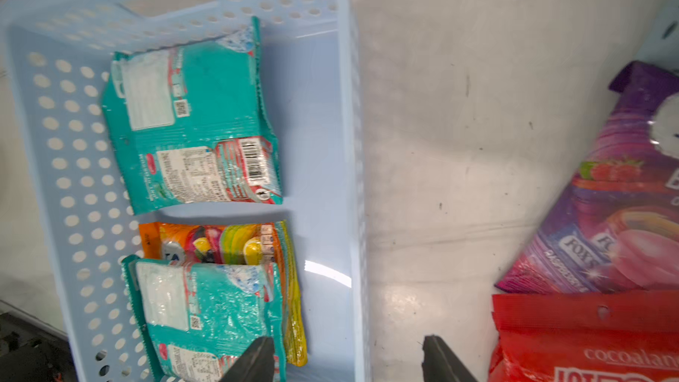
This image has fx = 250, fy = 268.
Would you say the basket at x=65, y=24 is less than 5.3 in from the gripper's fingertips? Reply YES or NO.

NO.

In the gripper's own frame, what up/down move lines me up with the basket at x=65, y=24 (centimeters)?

Up 11.8 cm.

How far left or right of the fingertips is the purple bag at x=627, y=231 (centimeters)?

Right 17.6 cm.

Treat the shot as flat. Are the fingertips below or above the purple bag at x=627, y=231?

Below.

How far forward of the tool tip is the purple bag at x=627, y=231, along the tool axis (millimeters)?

74 mm.

